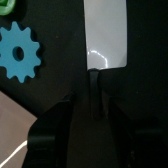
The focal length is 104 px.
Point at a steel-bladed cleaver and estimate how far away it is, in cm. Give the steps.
Location: (105, 33)
Edge pixels: (87, 59), (126, 57)
Apparent span = sqrt((126 - 87)^2 + (59 - 57)^2) = 39 px
Real span ≈ 5.3 cm
Depth = focal length * real span / apparent span = 104 * 5.3 / 39 = 14.1 cm
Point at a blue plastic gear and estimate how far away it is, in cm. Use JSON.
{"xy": [18, 51], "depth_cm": 13.2}
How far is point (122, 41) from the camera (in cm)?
13.6
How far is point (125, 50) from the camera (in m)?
0.14
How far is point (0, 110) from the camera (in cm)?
14.3
